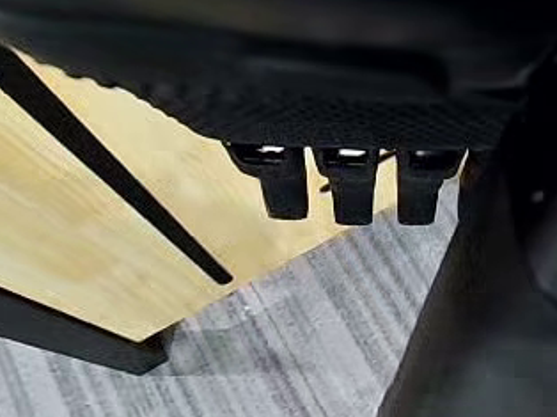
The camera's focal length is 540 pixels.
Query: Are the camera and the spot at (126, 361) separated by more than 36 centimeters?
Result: yes
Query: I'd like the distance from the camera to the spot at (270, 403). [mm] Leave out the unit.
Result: 654
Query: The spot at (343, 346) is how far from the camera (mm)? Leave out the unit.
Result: 659
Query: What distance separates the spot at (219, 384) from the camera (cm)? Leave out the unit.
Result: 67.9
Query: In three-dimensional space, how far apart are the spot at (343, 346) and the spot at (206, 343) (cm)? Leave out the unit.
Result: 17.4
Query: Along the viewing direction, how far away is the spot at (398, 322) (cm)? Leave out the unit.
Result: 65.5
